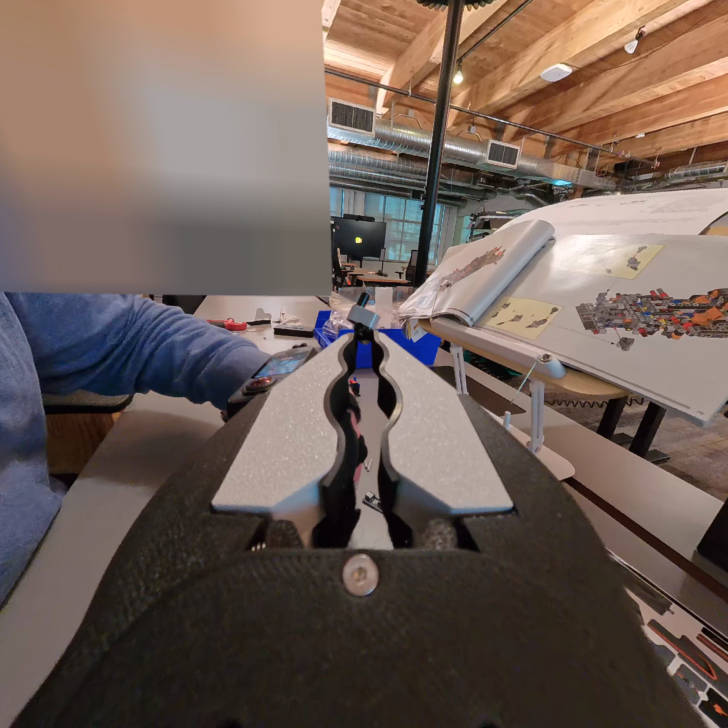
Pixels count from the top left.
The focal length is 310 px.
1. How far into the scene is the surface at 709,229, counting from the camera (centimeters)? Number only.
33.6
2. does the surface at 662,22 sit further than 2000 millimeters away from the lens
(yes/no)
yes
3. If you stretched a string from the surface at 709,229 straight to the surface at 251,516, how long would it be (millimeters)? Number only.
519
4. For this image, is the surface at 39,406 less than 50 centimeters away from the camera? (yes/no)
yes
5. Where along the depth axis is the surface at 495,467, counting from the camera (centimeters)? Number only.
7.2
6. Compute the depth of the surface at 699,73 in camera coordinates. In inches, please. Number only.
129.3
